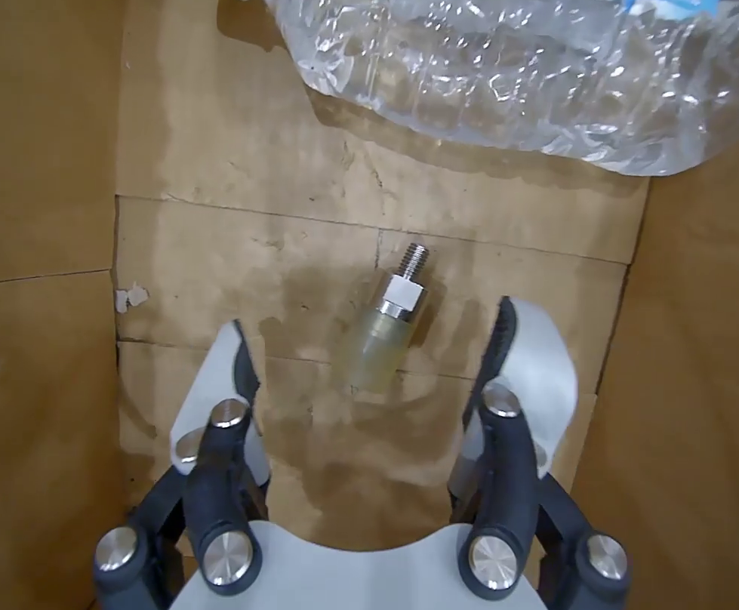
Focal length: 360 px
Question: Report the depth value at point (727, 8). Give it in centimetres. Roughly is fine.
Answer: About 9 centimetres from the camera.

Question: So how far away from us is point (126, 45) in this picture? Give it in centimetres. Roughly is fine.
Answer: Roughly 14 centimetres.

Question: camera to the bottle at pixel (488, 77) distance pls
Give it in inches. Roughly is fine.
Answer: The camera is 5 inches from the bottle at pixel (488, 77).

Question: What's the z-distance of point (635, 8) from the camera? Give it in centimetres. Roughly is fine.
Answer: 9 centimetres from the camera.

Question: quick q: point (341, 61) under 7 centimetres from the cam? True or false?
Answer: False.

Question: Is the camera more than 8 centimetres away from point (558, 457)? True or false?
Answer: True.

